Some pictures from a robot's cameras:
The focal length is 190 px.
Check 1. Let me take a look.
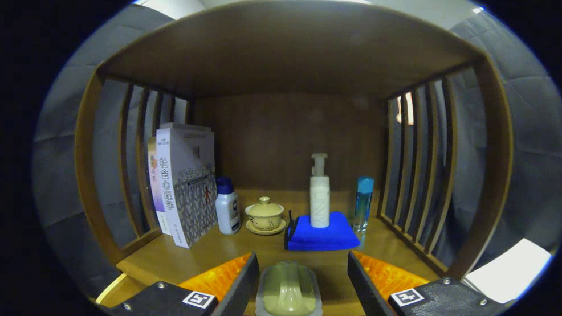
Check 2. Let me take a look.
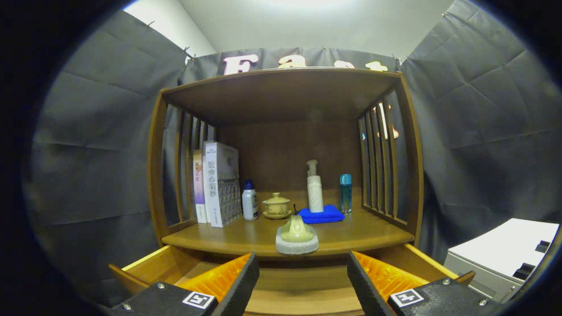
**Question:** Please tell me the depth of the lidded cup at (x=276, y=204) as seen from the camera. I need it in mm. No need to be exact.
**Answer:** 503

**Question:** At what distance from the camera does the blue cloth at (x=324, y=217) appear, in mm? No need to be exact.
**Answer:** 451

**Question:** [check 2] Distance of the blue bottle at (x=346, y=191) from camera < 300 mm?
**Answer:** nope

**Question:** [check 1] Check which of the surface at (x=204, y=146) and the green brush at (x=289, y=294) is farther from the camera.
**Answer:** surface at (x=204, y=146)

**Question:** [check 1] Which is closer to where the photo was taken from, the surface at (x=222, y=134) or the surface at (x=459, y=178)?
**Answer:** surface at (x=222, y=134)

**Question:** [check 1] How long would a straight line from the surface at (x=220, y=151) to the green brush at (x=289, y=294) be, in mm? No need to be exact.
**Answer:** 414

